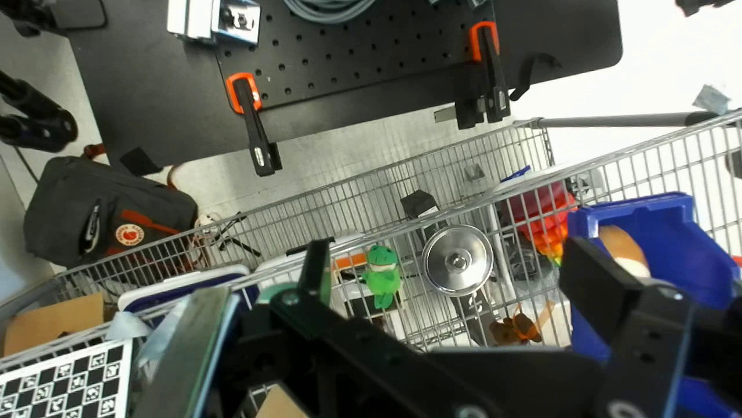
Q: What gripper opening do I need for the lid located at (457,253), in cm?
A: 9.9
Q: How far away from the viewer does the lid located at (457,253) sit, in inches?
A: 22.7
